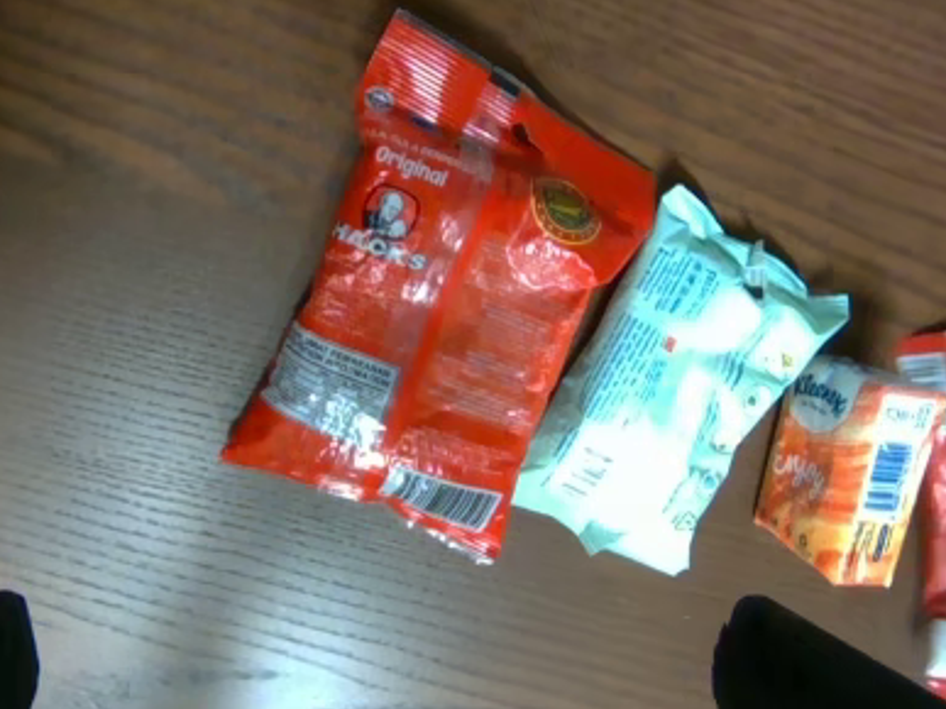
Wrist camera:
Would turning the camera to the left make the small orange box at pixel x=861, y=416 drift toward the edge of the frame?
(a) yes
(b) no
Answer:
(a)
If this image were split down the middle into two tiles, which tile would lack the small orange box at pixel x=861, y=416, left or right?
(a) right
(b) left
Answer:
(b)
